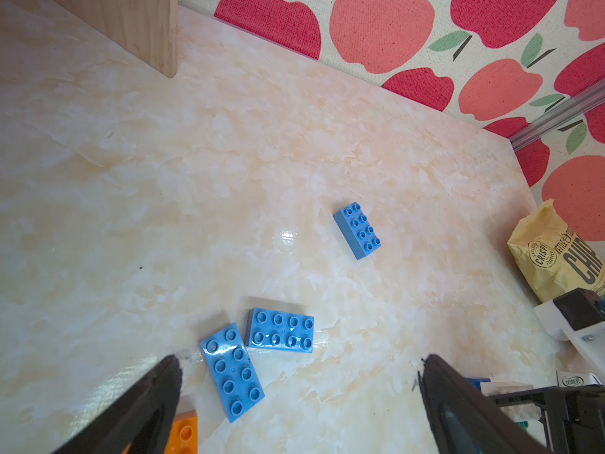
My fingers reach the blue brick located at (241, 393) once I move 52 mm left, 125 mm down and 65 mm forward.
